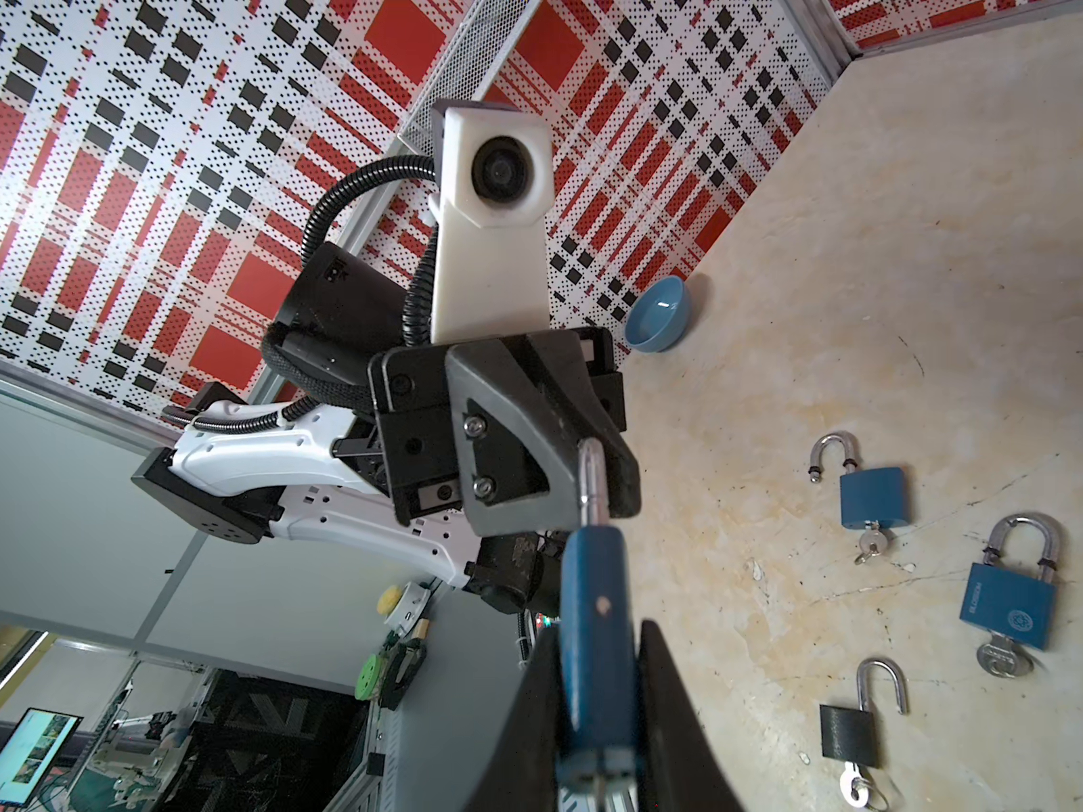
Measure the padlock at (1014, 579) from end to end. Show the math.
Real size ≈ 7.3 cm
Endpoints: (1001, 635), (1030, 512)
Size in pixels = √((1030 − 1001)² + (635 − 512)²) = 126 px
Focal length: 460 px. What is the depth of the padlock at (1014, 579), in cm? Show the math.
Distance from the camera = focal length × real size ÷ size in pixels = 460 × 7.3 ÷ 126 = 26.7 cm
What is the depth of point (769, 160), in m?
0.755
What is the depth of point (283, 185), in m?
0.589
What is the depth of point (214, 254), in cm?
59.9
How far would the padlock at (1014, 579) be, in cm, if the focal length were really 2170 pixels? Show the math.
Distance from the camera = focal length × real size ÷ size in pixels = 2170 × 7.3 ÷ 126 = 125.7 cm
